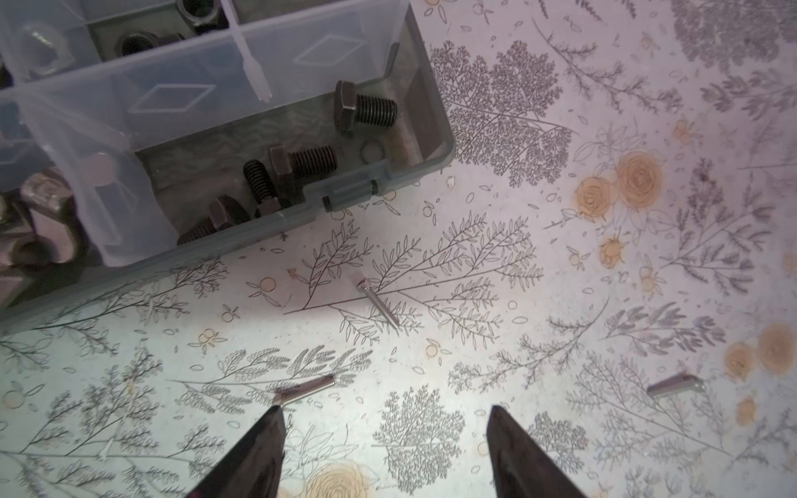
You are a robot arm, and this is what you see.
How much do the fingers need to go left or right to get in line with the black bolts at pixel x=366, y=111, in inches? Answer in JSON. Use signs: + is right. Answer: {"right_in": -0.5}
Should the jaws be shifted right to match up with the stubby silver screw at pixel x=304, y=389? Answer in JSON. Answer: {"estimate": false}
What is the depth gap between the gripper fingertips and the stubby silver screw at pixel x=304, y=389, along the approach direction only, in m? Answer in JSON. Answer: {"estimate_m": 0.052}
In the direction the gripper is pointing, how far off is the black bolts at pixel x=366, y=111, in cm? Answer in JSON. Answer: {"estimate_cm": 11.1}
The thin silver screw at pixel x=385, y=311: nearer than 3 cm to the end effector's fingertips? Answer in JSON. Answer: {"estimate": false}
